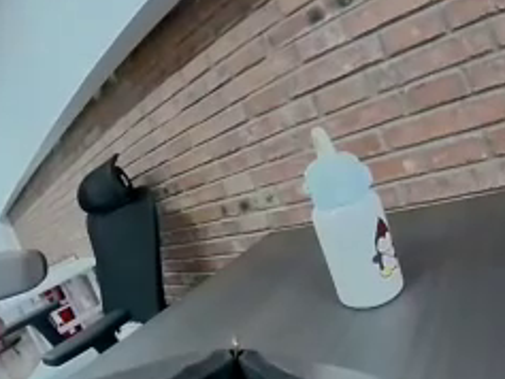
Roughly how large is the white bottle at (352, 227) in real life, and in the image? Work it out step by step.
Actual span: about 21.8 cm
Edges: (319, 129), (378, 305)
Apparent span = sqrt((378 - 319)^2 + (305 - 129)^2) = 186 px
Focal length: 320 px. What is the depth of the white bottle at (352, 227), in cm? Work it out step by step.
Distance = focal length * actual span / apparent span = 320 * 21.8 / 186 = 37.5 cm
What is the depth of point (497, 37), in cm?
42.7
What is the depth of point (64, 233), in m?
2.09
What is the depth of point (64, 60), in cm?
105.9
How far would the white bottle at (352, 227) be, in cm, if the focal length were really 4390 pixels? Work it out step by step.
Distance = focal length * actual span / apparent span = 4390 * 21.8 / 186 = 514.5 cm
